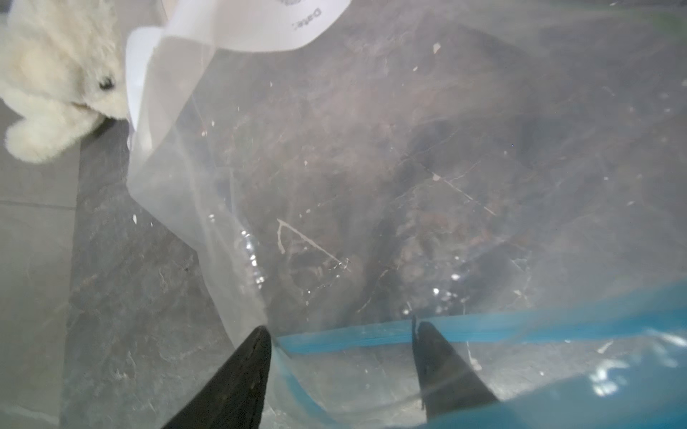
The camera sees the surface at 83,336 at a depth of 28.5cm.
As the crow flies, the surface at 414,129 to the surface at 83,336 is 42.4cm.
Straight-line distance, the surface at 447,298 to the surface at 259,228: 14.2cm.
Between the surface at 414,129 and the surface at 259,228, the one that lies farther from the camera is the surface at 259,228.
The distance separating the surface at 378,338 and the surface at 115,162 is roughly 37.0cm.
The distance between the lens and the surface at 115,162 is 30.3cm.
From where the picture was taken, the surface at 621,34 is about 11.4cm away.
